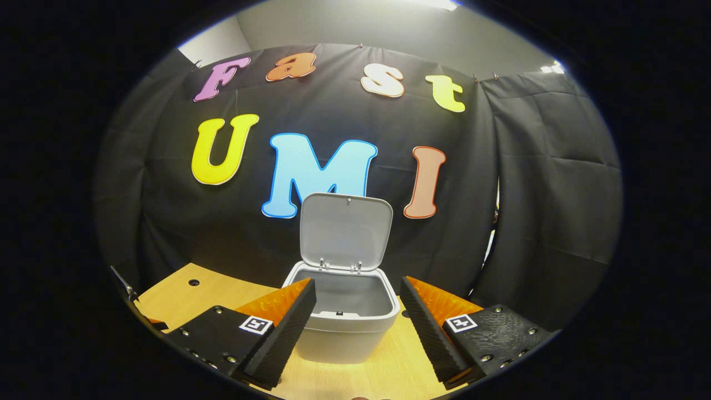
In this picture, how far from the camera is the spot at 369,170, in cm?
54.8

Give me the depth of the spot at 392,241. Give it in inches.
24.5

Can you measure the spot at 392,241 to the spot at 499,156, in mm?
603

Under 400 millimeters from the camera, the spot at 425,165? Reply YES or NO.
NO

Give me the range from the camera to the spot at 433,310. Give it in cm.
8.5

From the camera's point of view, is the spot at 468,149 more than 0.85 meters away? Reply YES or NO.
NO

